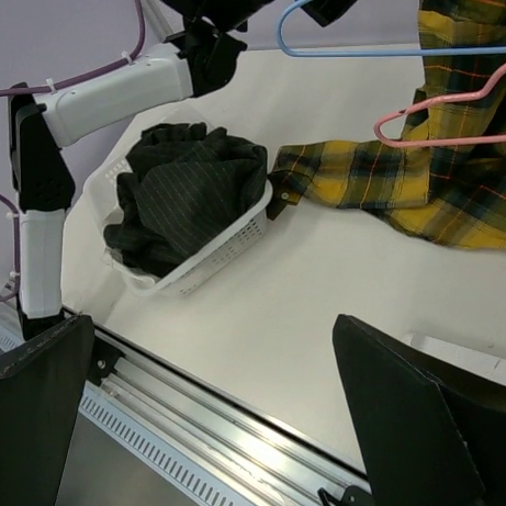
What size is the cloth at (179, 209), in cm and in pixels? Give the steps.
Physical span ≈ 23.3 cm
Edge pixels: (152, 273), (214, 130)
Span in the image = √((214 − 152)² + (273 − 130)²) = 156 px
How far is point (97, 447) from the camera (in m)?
0.668
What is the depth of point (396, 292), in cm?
57.5
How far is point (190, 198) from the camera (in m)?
0.577
